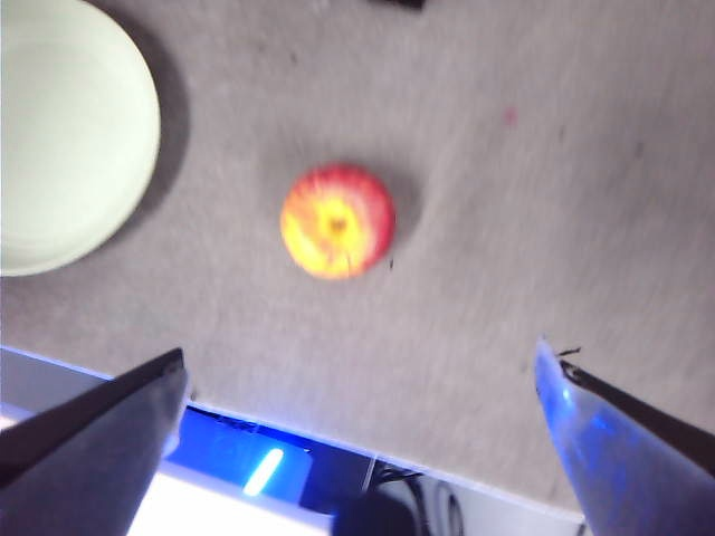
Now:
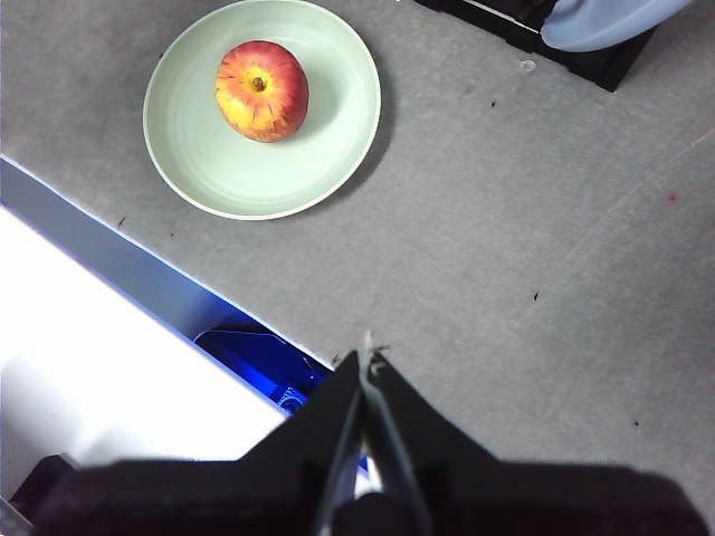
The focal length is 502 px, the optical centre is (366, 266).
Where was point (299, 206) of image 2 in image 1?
[96, 238]
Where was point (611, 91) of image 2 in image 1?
[419, 8]
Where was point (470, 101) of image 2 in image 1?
[267, 60]
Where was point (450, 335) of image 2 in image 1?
[312, 333]
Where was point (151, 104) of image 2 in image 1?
out of view
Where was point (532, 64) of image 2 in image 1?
[324, 0]
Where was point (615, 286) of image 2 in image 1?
[470, 231]
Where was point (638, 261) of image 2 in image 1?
[489, 197]
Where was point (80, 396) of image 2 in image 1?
out of view
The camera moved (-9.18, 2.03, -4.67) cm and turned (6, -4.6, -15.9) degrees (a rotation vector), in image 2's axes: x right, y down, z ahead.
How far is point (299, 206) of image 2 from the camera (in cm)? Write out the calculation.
Match in image 1: (96, 238)
Lens distortion: small
Corrected for the turn = (96, 238) rotated by (-6, 4.6, 15.9) degrees = (157, 226)
Parallax in x = 157 - 299 = -142 px
Pixels from centre = 157 - 366 = -209 px
Depth = (focal length × move right - pixels from centre × move ahead) / parallax = (502 × (-9.18) - (-209) × (-4.67)) / (-142) = (-4608.36 - 976.03) / (-142) = -5584.39 / (-142) = 39.3 cm
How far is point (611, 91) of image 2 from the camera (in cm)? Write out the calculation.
Match in image 1: (419, 8)
Lens distortion: small
Corrected for the turn = (419, 8) rotated by (-6, 4.6, 15.9) degrees = (516, 96)
Parallax in x = 516 - 611 = -95 px
Pixels from centre = 516 - 366 = 150 px
Depth = (focal length × move right - pixels from centre × move ahead) / parallax = (502 × (-9.18) - 150 × (-4.67)) / (-95) = (-4608.36 - (-700.5)) / (-95) = -3907.86 / (-95) = 41.1 cm
